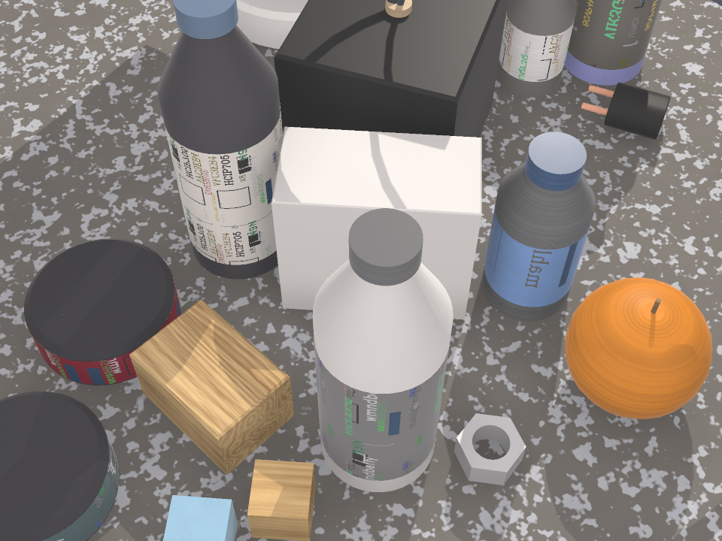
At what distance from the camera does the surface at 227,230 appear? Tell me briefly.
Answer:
Somewhere near 55.9 centimeters.
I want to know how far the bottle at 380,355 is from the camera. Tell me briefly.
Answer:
41.1 centimeters from the camera.
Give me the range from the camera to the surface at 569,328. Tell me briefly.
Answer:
Somewhere near 52.8 centimeters.
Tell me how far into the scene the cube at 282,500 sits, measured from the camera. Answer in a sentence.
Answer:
I'd say 48.1 centimeters.
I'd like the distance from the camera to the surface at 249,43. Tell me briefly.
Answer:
Approximately 49.3 centimeters.
